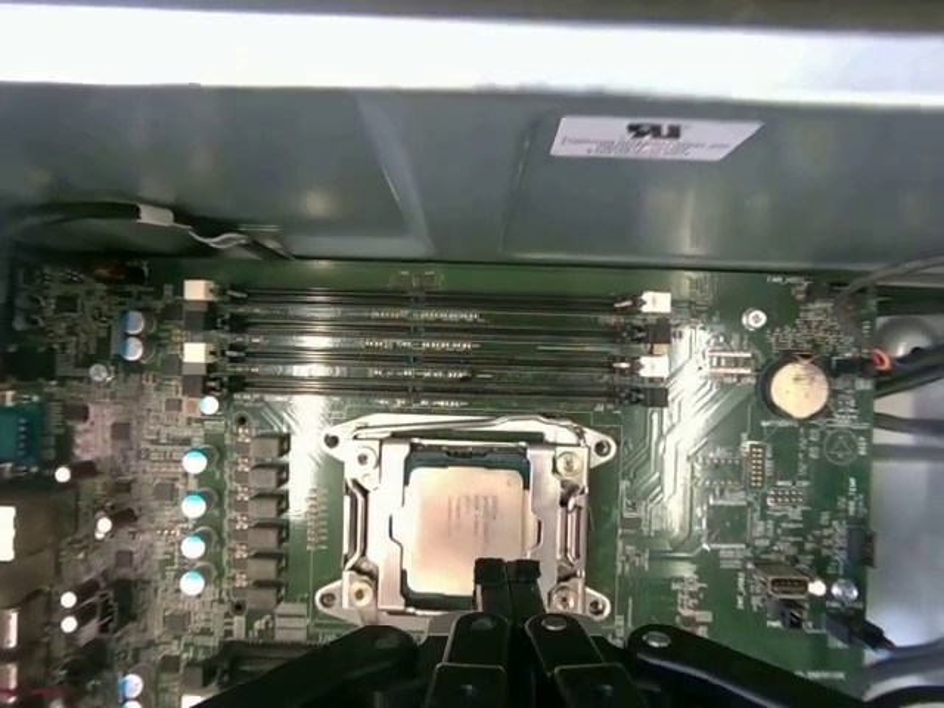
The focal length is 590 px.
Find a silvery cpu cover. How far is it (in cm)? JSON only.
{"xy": [370, 521], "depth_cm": 19.8}
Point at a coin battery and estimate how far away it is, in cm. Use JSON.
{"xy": [797, 388], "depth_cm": 19.9}
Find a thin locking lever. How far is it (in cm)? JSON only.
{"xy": [475, 422], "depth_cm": 20.2}
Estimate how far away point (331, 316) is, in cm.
20.3
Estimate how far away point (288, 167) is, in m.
0.119
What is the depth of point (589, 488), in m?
0.204
